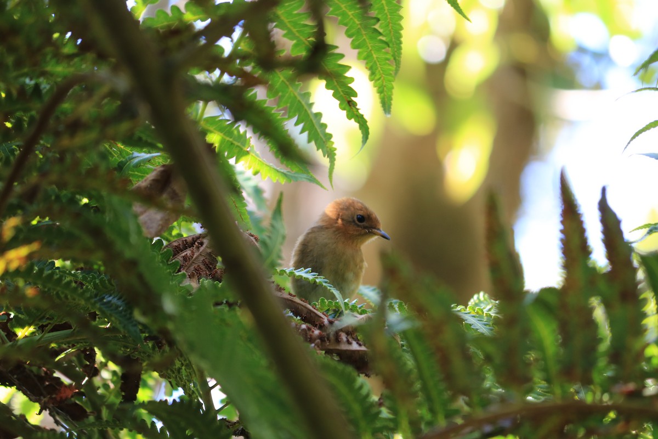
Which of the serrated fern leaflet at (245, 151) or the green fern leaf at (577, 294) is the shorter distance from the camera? That would be the green fern leaf.
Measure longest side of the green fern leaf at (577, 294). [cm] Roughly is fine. I'd say 9 cm.
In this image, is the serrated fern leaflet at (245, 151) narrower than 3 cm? Yes
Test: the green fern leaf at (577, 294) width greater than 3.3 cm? No
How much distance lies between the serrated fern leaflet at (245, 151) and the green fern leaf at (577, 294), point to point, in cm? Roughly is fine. Around 30 cm, point to point.
